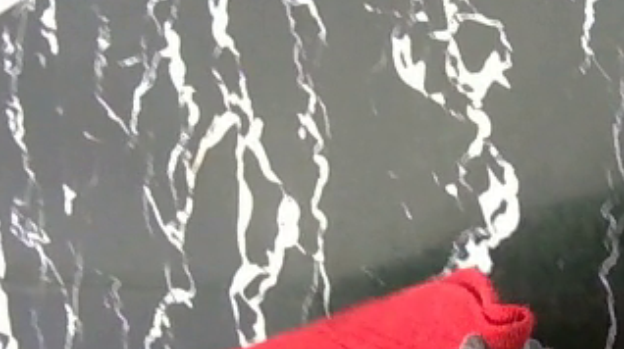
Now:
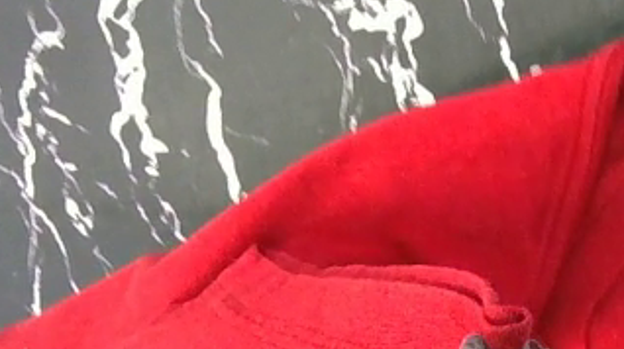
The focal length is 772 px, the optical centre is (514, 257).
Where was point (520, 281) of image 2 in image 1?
out of view
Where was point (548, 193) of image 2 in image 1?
out of view
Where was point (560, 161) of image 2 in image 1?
out of view
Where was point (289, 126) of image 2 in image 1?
out of view
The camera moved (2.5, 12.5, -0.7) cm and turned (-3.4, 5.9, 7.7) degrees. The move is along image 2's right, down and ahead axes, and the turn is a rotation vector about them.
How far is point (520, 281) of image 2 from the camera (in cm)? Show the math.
In image 1: out of view, so can't triangulate
Depth by eye ≈ 26.2 cm
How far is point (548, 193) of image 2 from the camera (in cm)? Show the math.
In image 1: out of view, so can't triangulate
Depth by eye ≈ 25.7 cm
